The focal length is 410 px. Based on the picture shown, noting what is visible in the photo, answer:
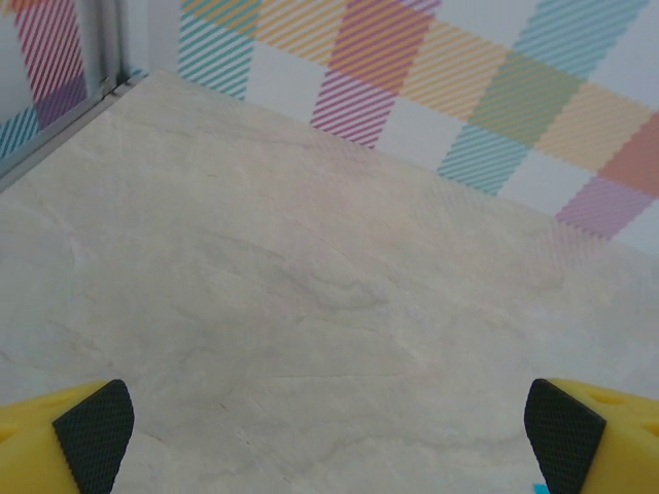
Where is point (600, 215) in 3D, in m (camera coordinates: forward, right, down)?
(0.526, 0.364, -0.043)

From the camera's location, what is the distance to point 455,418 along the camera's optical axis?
0.30m

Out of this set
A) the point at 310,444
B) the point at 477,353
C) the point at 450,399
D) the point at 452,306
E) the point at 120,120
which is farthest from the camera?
the point at 120,120

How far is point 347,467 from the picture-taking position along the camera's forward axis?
0.851 feet

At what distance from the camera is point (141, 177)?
37.2cm

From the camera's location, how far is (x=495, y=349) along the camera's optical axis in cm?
36.0

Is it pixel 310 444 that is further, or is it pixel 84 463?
pixel 310 444

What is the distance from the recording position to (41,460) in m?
0.07

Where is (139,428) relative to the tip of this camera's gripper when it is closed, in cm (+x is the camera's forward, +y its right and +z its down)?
(14.7, -11.1, 7.3)

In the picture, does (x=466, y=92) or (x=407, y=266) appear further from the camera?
(x=466, y=92)

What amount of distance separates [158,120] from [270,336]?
277 mm

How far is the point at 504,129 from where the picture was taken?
0.47 metres

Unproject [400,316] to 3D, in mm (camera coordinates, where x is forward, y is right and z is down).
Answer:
(354, 67, 60)

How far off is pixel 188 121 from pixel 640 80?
0.48m

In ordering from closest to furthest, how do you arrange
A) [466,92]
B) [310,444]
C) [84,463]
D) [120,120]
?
[84,463]
[310,444]
[120,120]
[466,92]

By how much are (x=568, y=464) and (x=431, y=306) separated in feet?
0.98

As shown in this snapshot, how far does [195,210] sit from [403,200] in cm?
23.1

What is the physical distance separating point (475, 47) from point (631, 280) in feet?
1.14

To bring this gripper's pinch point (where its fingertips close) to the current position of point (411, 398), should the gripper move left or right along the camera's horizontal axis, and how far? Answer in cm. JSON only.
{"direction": "right", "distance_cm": 6.6}

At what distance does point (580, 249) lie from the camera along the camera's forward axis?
0.51 metres

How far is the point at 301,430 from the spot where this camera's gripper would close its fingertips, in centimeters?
19.4

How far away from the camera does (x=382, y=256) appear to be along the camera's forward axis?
15.59 inches

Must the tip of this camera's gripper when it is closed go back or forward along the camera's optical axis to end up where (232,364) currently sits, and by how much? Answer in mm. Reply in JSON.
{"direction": "forward", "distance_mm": 189}

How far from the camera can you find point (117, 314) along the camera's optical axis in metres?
0.28

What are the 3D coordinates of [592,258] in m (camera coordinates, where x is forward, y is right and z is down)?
(0.504, 0.339, 0.013)

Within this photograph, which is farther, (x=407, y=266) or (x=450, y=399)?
(x=407, y=266)

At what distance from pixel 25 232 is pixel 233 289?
0.528ft
